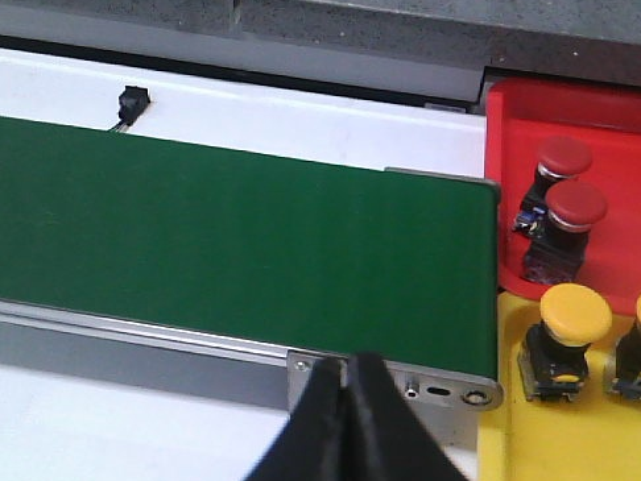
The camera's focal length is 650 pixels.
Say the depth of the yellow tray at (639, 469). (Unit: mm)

367 millimetres

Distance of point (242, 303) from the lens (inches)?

14.2 inches

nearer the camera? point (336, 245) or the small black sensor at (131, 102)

point (336, 245)

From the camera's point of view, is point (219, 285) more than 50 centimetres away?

no

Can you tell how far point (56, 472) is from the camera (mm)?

370 millimetres

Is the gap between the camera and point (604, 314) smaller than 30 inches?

yes

